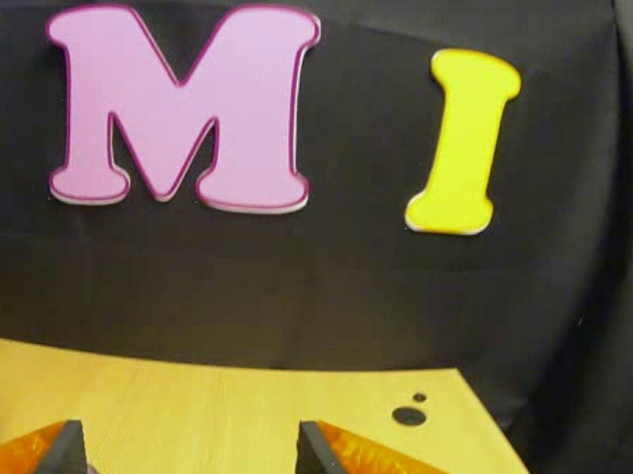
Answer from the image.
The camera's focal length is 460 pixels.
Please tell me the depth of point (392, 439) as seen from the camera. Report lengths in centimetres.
~59.6 cm
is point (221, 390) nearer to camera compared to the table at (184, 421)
No
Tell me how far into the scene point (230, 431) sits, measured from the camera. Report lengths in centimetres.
~55.5 cm
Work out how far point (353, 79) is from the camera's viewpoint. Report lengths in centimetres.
~59.7 cm
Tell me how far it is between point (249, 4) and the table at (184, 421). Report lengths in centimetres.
~65.4 cm
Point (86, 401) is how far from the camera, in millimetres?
~539 mm
